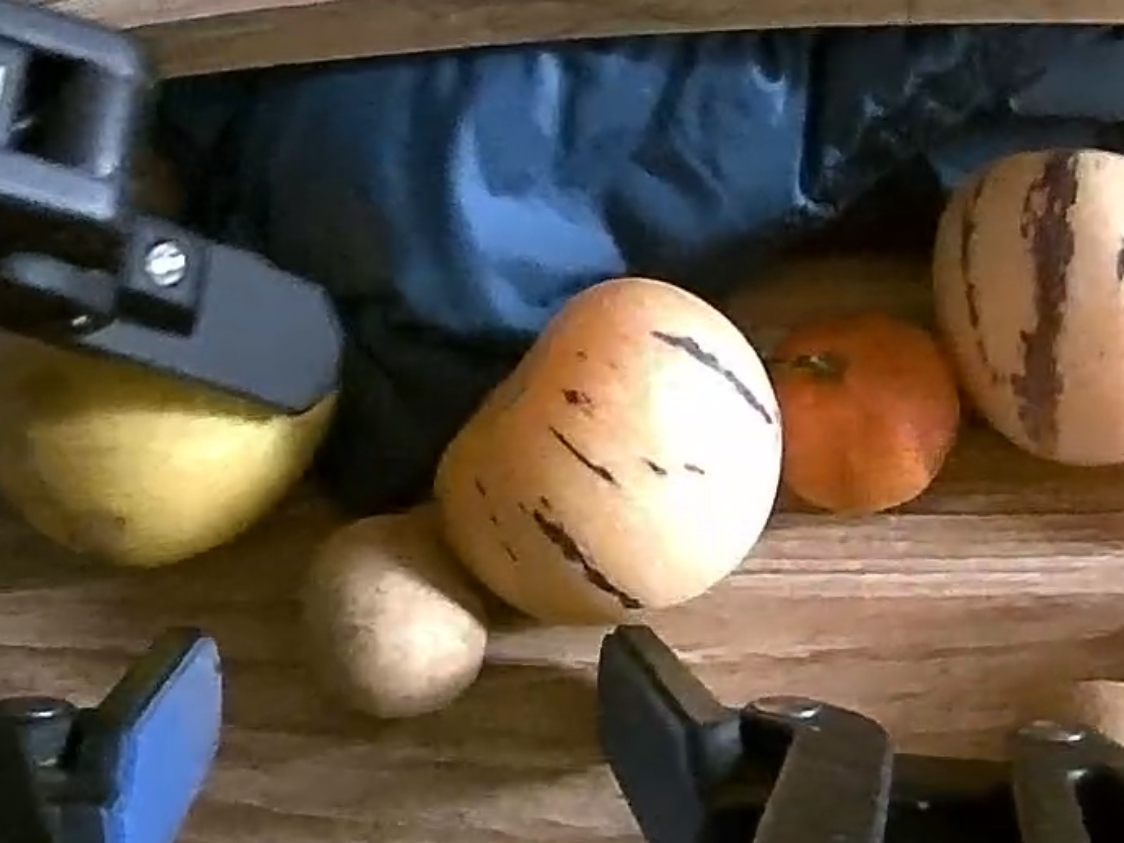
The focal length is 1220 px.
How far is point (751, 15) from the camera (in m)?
0.161
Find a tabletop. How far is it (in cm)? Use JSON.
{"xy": [937, 670], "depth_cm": 15.4}
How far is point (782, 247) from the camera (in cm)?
19.2
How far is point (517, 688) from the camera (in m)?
0.169
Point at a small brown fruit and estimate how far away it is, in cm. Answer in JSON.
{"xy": [392, 620], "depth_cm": 16.2}
